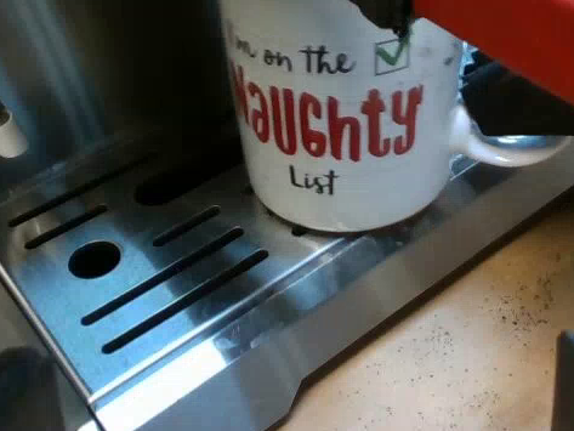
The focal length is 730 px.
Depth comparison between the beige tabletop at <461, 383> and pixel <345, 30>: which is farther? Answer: The beige tabletop at <461, 383>, I'd say.
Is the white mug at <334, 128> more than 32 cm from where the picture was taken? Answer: No.
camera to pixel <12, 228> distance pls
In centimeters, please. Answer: 28.6 cm or so.
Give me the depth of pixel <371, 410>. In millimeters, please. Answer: Somewhere near 276 mm.
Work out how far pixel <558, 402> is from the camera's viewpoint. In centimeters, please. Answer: 11.6 cm.
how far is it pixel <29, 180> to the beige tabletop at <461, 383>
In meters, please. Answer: It's about 0.190 m.
